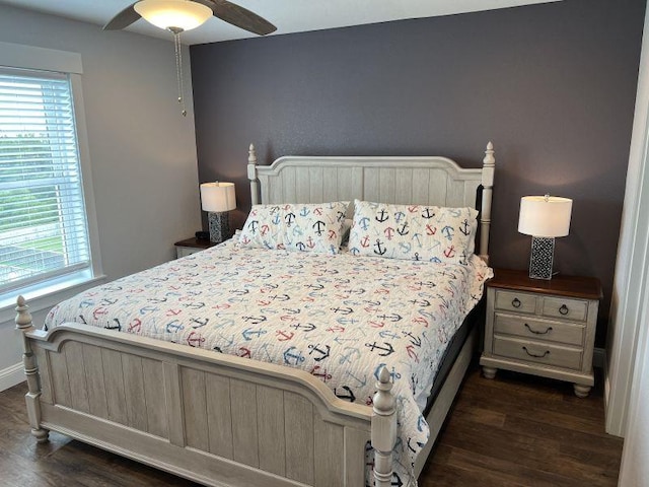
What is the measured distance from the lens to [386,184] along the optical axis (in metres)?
3.52

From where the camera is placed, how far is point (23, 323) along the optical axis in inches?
91.5

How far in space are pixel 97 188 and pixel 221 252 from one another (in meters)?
1.03

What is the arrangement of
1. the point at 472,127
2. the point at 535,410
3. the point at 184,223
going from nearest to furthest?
the point at 535,410
the point at 472,127
the point at 184,223

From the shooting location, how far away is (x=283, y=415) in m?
1.83

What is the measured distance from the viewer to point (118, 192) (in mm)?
3650

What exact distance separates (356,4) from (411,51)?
589 millimetres

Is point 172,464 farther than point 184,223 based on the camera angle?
No

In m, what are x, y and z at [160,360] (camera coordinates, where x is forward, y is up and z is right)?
(2.04, -0.50, -0.69)

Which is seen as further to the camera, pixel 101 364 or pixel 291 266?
pixel 291 266

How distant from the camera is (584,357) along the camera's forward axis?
9.14 ft

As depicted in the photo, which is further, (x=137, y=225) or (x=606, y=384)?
(x=137, y=225)

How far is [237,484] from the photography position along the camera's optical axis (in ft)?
6.46

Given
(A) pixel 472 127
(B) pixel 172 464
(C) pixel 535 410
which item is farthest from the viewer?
(A) pixel 472 127

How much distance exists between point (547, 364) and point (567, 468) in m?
0.78

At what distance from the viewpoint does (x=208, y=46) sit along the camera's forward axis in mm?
4078

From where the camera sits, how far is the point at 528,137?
124 inches

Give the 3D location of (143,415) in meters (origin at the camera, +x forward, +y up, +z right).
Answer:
(2.15, -0.77, -0.81)

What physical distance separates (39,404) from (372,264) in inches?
77.3

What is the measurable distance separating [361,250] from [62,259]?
208cm

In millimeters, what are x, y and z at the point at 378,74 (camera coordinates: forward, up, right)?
(3512, 1235, 397)

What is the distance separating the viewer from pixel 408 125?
3.49 meters

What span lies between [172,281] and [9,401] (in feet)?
4.15
